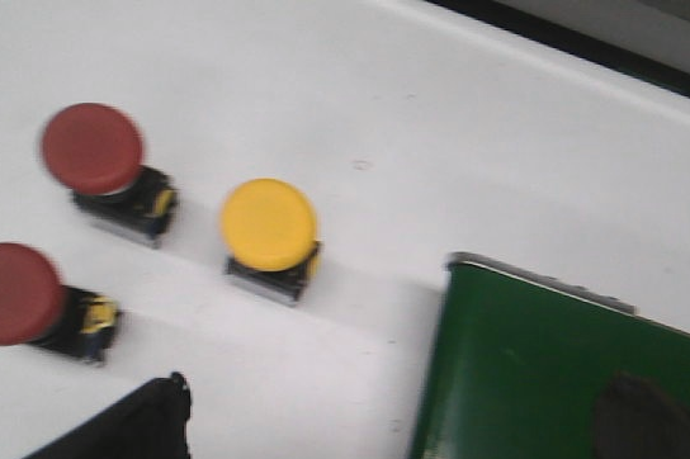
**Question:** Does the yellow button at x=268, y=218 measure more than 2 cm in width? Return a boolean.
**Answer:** True

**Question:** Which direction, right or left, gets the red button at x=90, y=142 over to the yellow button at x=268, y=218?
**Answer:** right

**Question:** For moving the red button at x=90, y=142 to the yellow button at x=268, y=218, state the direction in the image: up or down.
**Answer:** down

